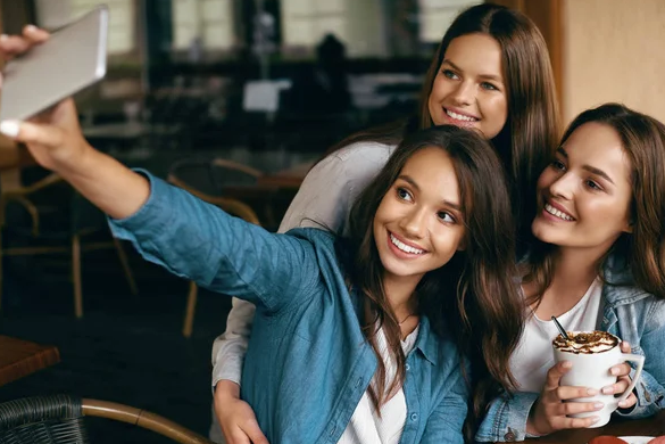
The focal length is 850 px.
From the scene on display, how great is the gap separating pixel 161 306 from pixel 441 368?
3714mm

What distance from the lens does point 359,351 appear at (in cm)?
154

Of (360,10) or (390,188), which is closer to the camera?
(390,188)

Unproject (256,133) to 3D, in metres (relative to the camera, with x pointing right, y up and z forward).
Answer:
(-0.65, 0.75, 7.25)

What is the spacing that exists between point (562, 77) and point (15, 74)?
2415mm

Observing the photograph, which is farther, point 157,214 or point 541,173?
point 541,173

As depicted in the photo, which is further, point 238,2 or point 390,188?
point 238,2

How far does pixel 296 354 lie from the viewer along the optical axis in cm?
151

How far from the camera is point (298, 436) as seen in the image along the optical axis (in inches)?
59.3

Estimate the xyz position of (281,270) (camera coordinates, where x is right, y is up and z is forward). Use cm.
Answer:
(-8, -8, 140)

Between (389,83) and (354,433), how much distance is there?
5.62 metres

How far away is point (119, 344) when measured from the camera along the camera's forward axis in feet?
14.9

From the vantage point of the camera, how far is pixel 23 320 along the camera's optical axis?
16.3 feet

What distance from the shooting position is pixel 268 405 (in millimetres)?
1567

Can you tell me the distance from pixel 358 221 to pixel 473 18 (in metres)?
0.60

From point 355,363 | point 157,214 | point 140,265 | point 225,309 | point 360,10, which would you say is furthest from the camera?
point 360,10

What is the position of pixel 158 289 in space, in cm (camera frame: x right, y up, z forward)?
(-113, -44, 556)

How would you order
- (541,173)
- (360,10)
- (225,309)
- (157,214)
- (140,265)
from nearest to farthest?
(157,214) → (541,173) → (225,309) → (140,265) → (360,10)

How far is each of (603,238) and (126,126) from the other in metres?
6.23

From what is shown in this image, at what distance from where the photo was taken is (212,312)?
4948mm

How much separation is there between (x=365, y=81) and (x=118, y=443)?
14.1 feet

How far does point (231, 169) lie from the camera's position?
620 cm

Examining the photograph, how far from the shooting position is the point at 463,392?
5.62 feet
